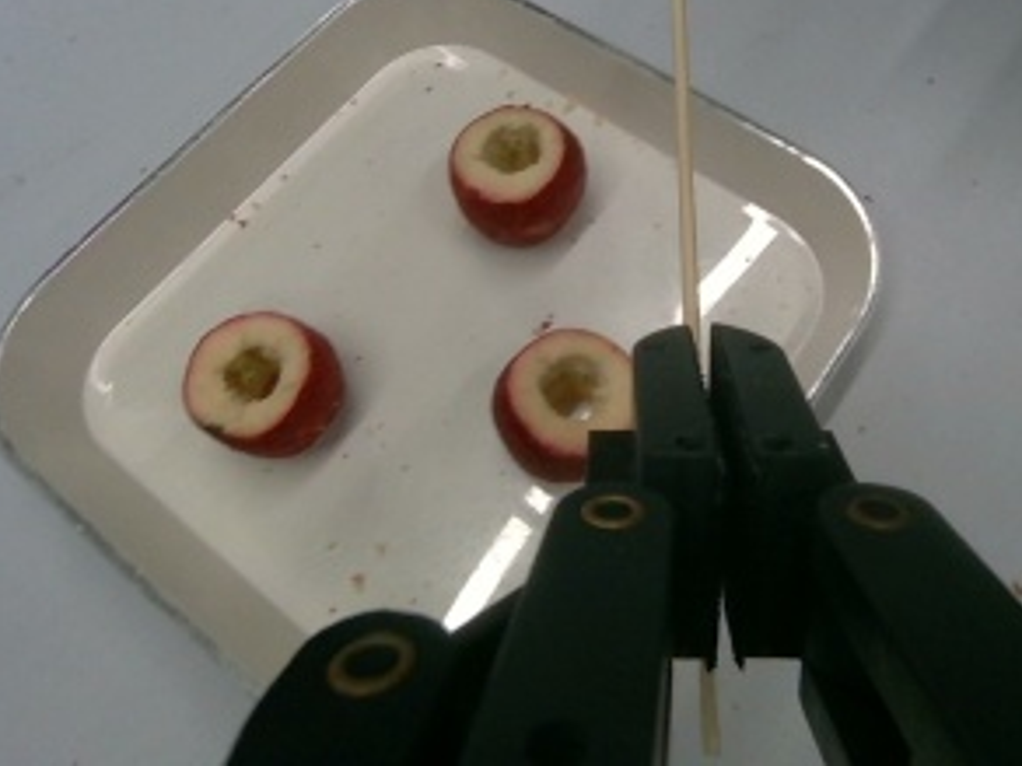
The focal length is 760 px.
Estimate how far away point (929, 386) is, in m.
0.17
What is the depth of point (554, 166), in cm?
16.5
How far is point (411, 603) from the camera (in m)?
0.15
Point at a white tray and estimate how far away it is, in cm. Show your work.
Pixel: (824, 222)
Endpoints: (133, 577), (645, 65)
Size in the image = sqrt((645 - 133)^2 + (577 - 65)^2) = 724 px
Real size: about 15.1 cm
Distance from the camera = focal length * real size / size in the image = 760 * 15.1 / 724 = 15.9 cm
